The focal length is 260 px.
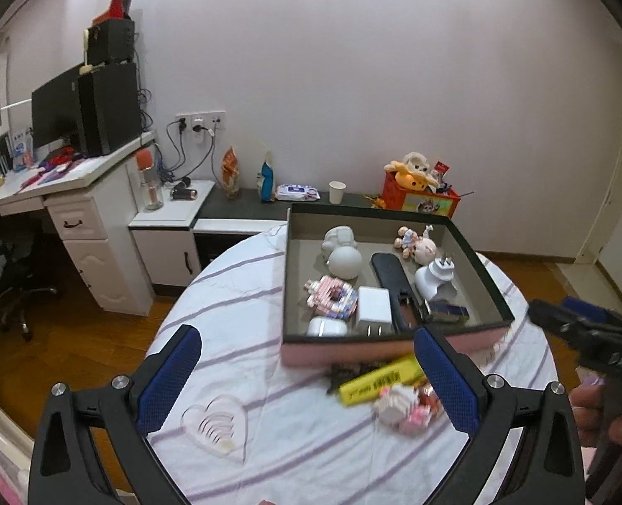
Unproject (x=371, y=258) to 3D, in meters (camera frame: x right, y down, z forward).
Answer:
(0.093, 0.010, 0.390)

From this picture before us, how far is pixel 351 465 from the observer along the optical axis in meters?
0.169

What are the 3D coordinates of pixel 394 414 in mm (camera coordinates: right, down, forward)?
(77, 149, 194)

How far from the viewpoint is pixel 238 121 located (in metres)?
1.026

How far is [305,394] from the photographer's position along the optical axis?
0.741 feet

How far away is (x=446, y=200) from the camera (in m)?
1.047

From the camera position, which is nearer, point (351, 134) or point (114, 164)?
point (114, 164)

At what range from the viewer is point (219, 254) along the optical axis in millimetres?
1030

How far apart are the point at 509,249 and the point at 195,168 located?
7.373ft

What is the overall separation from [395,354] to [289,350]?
0.362ft

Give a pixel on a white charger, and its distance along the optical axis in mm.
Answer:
(374, 310), 284 mm

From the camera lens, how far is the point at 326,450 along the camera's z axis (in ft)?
0.593

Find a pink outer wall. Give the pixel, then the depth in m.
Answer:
(354, 353), 0.234 m

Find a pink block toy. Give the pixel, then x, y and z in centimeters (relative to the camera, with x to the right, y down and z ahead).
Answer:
[404, 404], at (8.3, 13.5, 19.0)

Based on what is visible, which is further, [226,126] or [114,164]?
[226,126]

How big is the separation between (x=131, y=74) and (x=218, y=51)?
15.58 inches

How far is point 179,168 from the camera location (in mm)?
1125

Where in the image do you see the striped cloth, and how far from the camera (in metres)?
(236,312), 0.292 metres

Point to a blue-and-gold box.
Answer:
(448, 312)

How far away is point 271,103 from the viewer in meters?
0.991

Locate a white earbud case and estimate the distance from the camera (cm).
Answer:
[327, 327], 26.5 cm

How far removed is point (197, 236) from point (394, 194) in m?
0.859

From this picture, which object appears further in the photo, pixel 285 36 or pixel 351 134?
pixel 351 134
